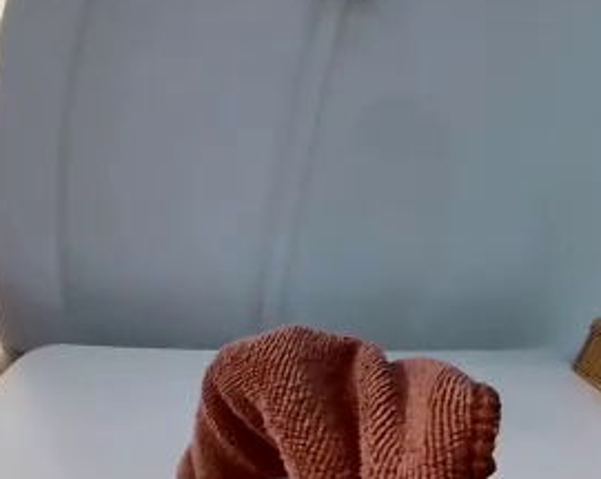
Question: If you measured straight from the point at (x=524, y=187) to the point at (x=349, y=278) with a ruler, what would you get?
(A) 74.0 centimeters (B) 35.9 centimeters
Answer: (B) 35.9 centimeters

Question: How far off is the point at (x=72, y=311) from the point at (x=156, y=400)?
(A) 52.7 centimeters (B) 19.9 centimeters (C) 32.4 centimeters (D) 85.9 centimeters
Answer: (B) 19.9 centimeters

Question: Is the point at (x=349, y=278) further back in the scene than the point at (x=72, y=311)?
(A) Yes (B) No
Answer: (A) Yes

